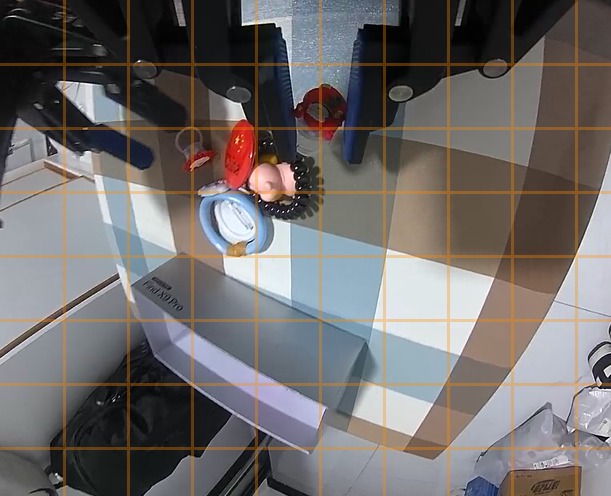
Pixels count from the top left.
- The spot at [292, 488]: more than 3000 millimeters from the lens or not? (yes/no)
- No
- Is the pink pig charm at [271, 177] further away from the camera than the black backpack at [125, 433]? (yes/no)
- No
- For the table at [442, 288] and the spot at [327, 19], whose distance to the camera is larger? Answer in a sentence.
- Comparing how far the table at [442, 288] and the spot at [327, 19] are from the camera, the farther is the table at [442, 288].
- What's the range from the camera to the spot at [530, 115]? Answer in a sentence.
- From the lens, the spot at [530, 115] is about 102 millimeters away.
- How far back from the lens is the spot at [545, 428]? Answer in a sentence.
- From where the picture was taken, the spot at [545, 428] is about 538 millimeters away.
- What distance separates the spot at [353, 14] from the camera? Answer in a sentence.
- The camera's distance to the spot at [353, 14] comes out to 118 millimeters.
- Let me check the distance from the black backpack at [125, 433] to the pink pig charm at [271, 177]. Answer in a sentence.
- From the black backpack at [125, 433] to the pink pig charm at [271, 177] it is 501 millimeters.
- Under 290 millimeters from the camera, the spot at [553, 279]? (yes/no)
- Yes
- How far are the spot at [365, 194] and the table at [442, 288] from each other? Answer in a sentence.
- From the spot at [365, 194] to the table at [442, 288] it is 70 millimeters.
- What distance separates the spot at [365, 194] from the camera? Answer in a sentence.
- From the viewpoint of this photo, the spot at [365, 194] is 163 millimeters away.
